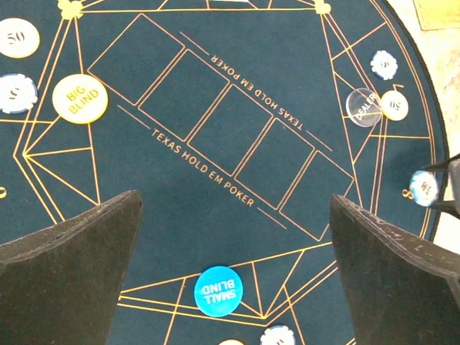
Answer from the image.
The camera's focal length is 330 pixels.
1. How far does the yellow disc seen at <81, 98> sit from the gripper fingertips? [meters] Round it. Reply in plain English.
Straight-line range from the fingertips to the yellow disc seen at <81, 98>: 0.25 meters.
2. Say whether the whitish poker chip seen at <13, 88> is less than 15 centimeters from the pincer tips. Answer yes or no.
no
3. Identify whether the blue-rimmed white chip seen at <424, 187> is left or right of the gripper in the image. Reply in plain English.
In this image, the blue-rimmed white chip seen at <424, 187> sits on the gripper's right.
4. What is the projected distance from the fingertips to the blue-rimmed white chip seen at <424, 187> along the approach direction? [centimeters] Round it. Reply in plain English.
The blue-rimmed white chip seen at <424, 187> lies ahead of the gripper tips, along the gripper axis, by 14 centimeters.
